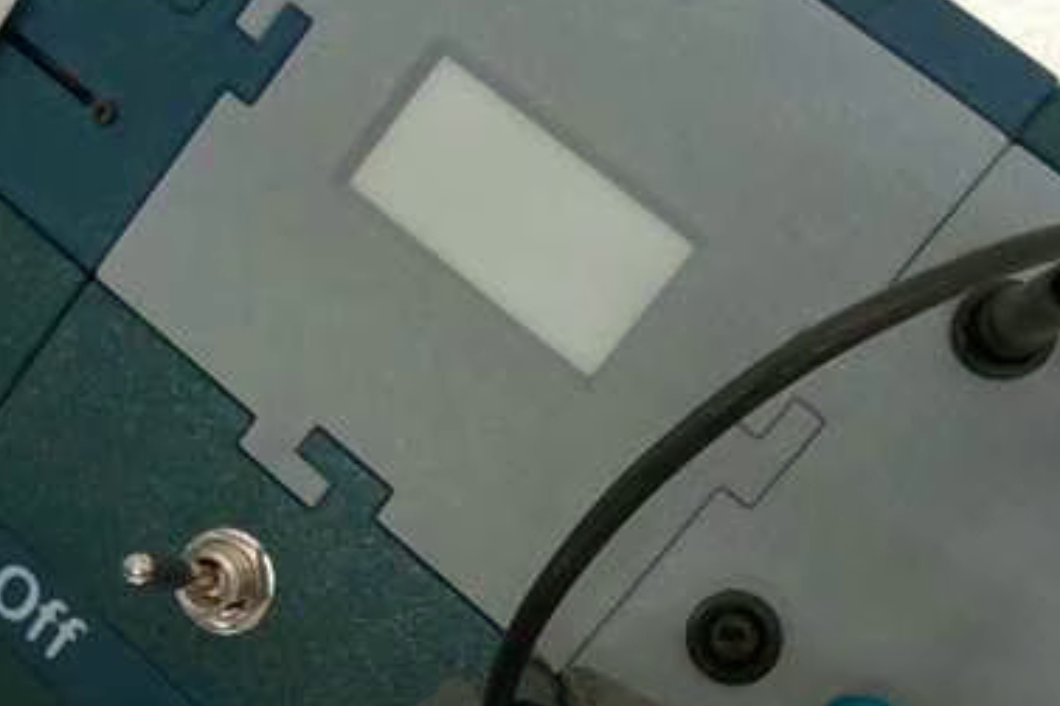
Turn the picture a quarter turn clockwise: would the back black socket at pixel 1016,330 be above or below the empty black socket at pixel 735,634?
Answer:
below
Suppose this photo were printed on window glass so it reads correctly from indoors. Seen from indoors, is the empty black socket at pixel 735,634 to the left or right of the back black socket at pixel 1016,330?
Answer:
left
